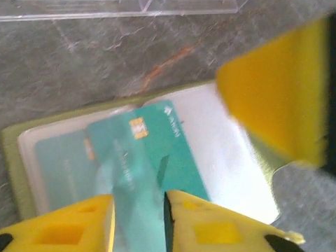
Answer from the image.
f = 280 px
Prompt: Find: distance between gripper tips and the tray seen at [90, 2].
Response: 131 millimeters

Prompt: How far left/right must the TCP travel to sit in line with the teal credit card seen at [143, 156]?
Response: right by 2 millimeters

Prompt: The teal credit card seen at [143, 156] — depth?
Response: 149 millimeters

